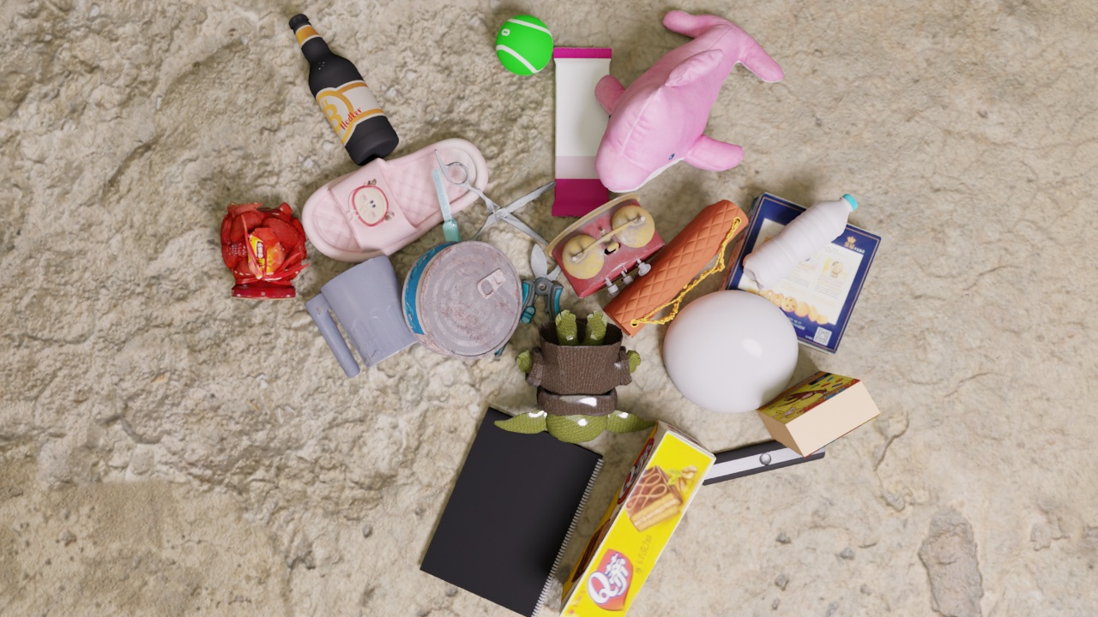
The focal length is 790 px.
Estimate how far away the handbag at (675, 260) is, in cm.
86.8
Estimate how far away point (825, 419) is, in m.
0.836
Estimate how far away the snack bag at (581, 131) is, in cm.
91.7
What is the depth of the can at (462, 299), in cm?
87.1
